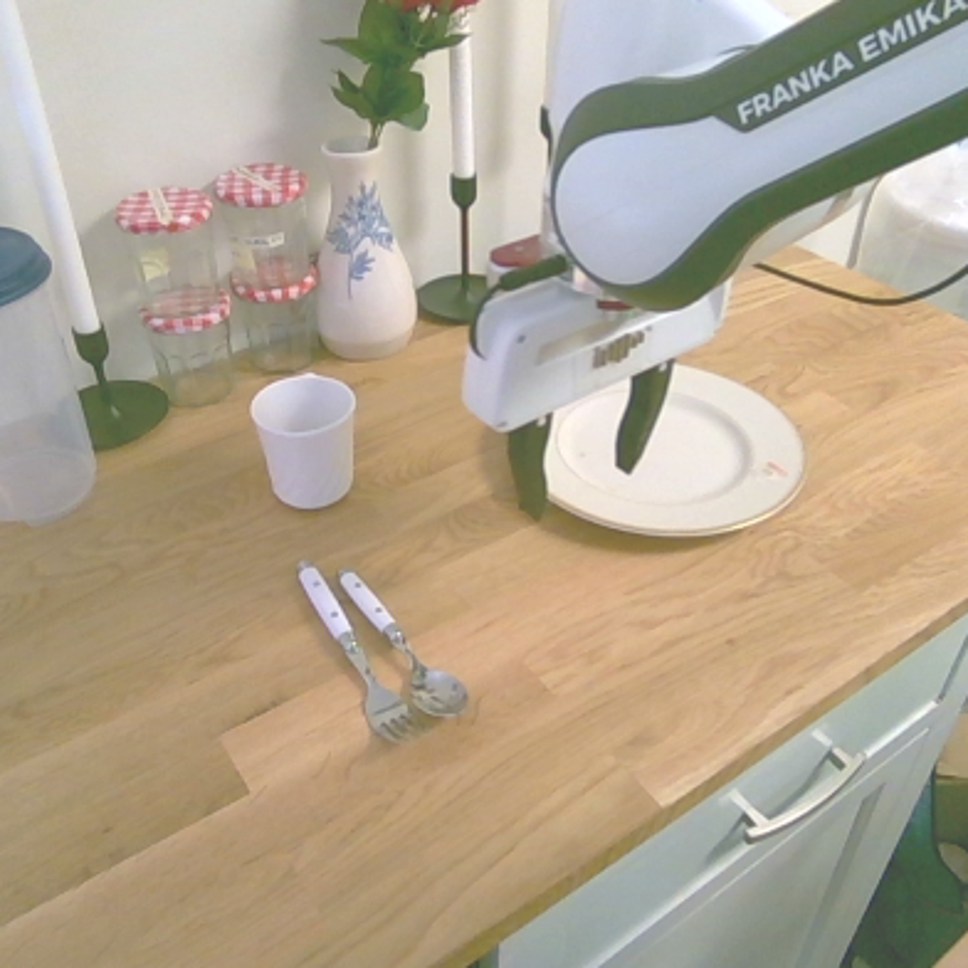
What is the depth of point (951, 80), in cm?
31.4
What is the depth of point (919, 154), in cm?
33.2
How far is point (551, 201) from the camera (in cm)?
54.3
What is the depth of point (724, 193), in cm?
37.3
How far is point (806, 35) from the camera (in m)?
0.338
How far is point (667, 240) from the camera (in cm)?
39.2
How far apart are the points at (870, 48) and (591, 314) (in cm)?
25.6
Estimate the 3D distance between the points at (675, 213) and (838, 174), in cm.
6.2
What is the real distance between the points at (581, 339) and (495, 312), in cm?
6.7
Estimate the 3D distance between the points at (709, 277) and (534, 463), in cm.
24.1
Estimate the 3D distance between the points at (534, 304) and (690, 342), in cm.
14.8
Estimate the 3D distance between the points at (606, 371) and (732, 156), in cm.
24.5
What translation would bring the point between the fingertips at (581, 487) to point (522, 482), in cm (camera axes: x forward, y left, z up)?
-3.6, 4.5, 0.4
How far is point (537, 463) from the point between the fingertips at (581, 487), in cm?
7.7
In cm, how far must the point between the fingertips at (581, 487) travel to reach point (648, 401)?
7.8
